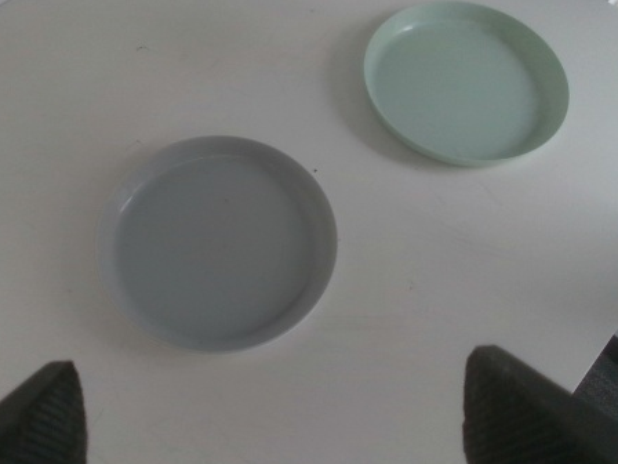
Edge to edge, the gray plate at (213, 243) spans 7.6 inches.
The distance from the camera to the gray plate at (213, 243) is 20.4 inches.
